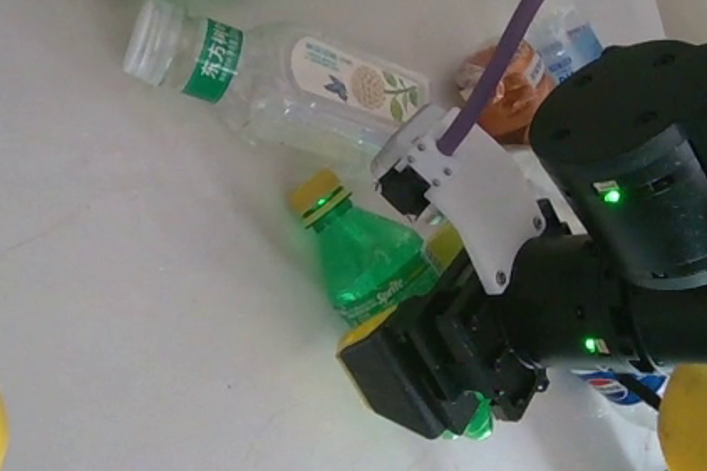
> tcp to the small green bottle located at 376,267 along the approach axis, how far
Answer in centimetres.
21.7 centimetres.
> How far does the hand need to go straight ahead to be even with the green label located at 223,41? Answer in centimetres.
24.5 centimetres.
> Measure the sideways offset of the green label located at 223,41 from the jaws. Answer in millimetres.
50 millimetres left.
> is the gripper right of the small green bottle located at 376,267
Nope.
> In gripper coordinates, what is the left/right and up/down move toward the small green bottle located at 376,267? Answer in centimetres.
2.7 centimetres right, then 13.0 centimetres down.
